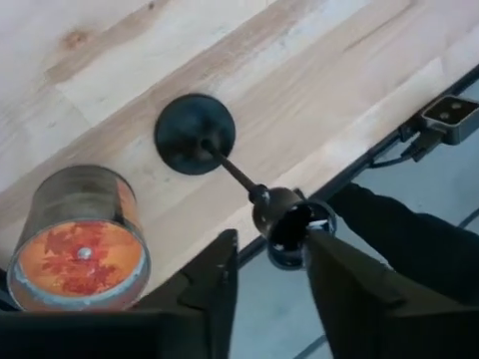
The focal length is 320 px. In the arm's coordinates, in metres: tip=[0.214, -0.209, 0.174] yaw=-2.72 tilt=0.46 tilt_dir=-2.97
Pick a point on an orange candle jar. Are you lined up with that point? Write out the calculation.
Orange candle jar: at (81, 253)
Where the gripper would land: (153, 115)
Gap right in the picture ~ -0.068 m
Gap up in the picture ~ -0.065 m
Picture right, in the arm's axes = (cos(yaw), sin(yaw)) = (cos(-2.72), sin(-2.72)) = (-0.912, -0.409)
Picture up, in the arm's axes = (-sin(yaw), cos(yaw)) = (0.409, -0.912)
Move = gap right * picture right + gap up * picture up = -0.068 * (-0.912, -0.409) + (-0.065) * (0.409, -0.912) = (0.035, 0.087) m
Goal = tip + move = (0.214, -0.209) + (0.035, 0.087) = (0.249, -0.122) m
Length of the move = sqrt(0.035**2 + 0.087**2) = 0.094 m
Lined up (within 0.02 m)? 0.094 >= 0.02, so no
